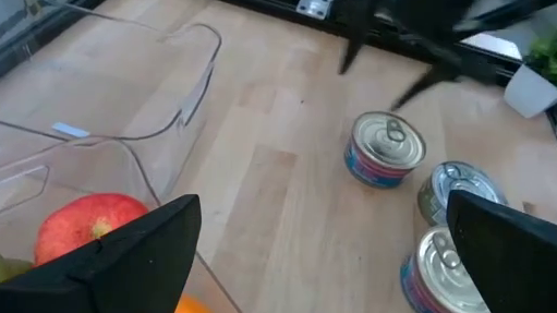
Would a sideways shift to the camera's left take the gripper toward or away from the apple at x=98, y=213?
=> toward
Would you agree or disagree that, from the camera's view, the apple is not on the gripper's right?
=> agree
